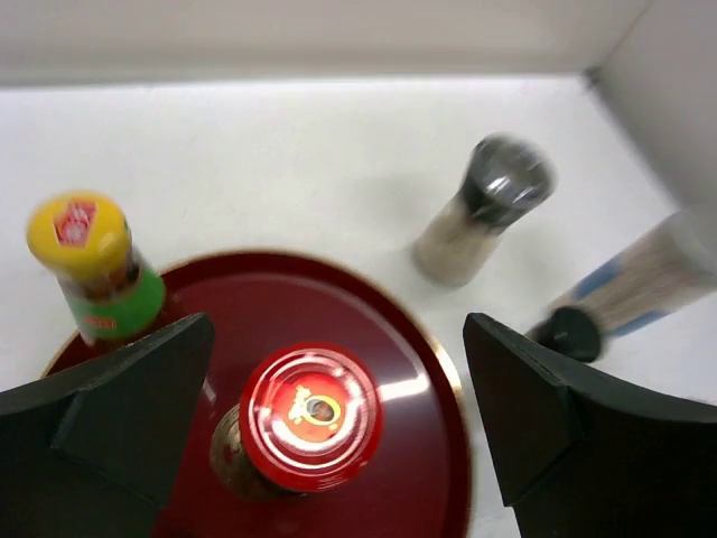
Given the red-lidded jar at (308, 418) and point (306, 250), return the one closer to the camera. Looks like the red-lidded jar at (308, 418).
is point (21, 356) further away than 50 cm from cam No
How far off is the green label at (121, 308) from whoever took this picture? The depth is 18.7 cm.
Point (158, 407) is it farther from camera than point (446, 139)? No
In terms of distance to the camera, which is greater: point (352, 450) or point (564, 474)? Point (352, 450), I'd say.
Say how far the red-lidded jar at (308, 418) is from the green label at (121, 308). Around 9.4 cm.
